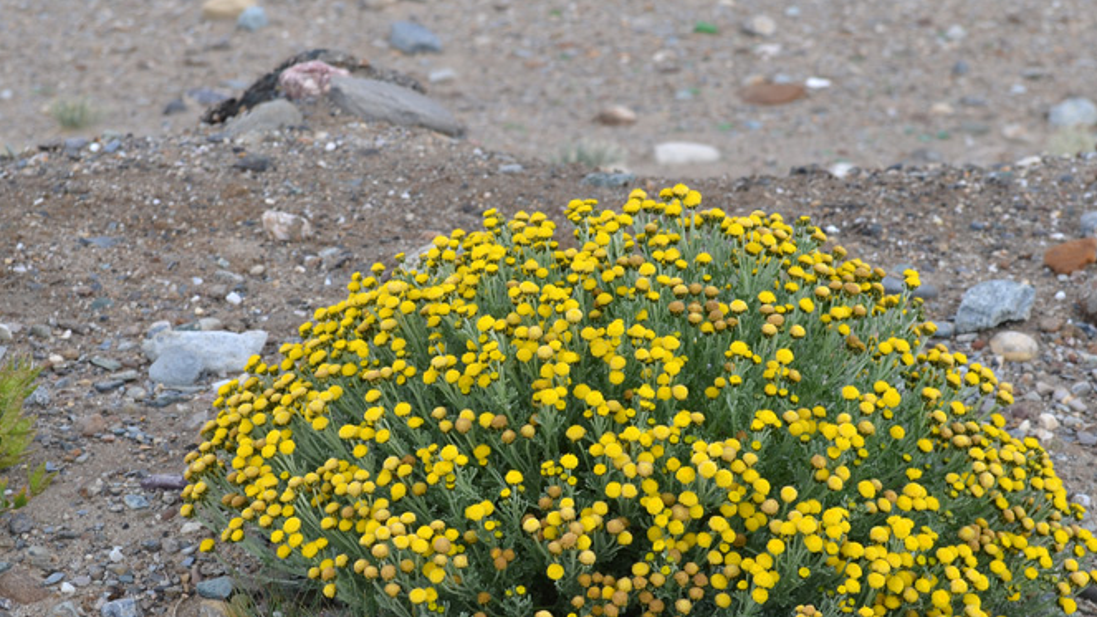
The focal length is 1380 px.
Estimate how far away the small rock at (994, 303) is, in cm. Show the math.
Edges: (957, 311), (1035, 293)
Actual size: about 36.6 cm
Apparent size = sqrt((1035 - 957)^2 + (311 - 293)^2) = 80 px
Distance from the camera = focal length * actual size / apparent size = 1380 * 36.6 / 80 = 631.4 cm
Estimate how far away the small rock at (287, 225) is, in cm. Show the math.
Edges: (261, 222), (313, 233)
Actual size: about 26.7 cm
Apparent size = sqrt((313 - 261)^2 + (233 - 222)^2) = 53 px
Distance from the camera = focal length * actual size / apparent size = 1380 * 26.7 / 53 = 695.2 cm
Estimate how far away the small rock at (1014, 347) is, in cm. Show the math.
Edges: (988, 343), (1039, 349)
Actual size: about 22.2 cm
Apparent size = sqrt((1039 - 988)^2 + (349 - 343)^2) = 51 px
Distance from the camera = focal length * actual size / apparent size = 1380 * 22.2 / 51 = 600.7 cm
